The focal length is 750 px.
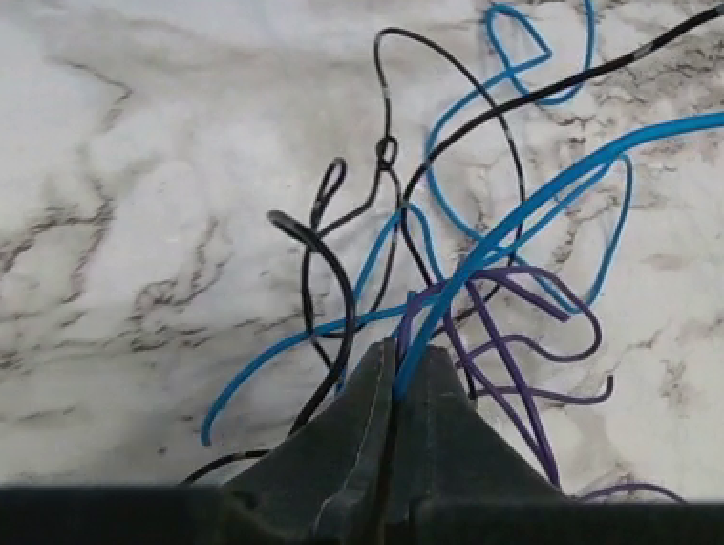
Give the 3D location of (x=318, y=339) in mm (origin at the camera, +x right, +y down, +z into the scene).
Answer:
(-11, 17, 192)

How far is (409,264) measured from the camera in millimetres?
206

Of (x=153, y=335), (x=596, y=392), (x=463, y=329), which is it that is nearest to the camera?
(x=153, y=335)

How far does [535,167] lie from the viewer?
230 millimetres

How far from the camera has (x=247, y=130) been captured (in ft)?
0.62

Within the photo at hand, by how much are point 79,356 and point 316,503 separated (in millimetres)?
110

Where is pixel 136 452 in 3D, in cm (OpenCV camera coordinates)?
(-4.9, 4.0, 17.1)

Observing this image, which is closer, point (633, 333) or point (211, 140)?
point (211, 140)

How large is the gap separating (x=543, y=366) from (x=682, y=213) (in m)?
0.09

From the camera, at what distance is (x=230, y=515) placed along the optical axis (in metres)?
0.04

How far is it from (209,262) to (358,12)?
0.08 m

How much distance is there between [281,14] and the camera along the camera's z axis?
0.647 ft

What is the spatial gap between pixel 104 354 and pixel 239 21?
8.8cm

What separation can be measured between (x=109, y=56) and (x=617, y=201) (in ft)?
0.53

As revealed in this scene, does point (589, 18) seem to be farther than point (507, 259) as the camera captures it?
Yes

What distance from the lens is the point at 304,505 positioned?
0.07 m

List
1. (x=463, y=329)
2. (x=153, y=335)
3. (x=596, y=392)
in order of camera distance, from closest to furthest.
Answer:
1. (x=153, y=335)
2. (x=463, y=329)
3. (x=596, y=392)

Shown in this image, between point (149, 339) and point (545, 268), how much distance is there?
0.387 ft

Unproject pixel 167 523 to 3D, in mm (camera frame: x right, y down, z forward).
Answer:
(-8, 11, 33)

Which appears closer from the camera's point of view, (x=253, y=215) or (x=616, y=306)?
(x=253, y=215)

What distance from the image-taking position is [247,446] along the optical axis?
0.596 ft

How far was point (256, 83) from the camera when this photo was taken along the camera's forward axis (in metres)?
0.19

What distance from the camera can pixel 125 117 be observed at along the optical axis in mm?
177
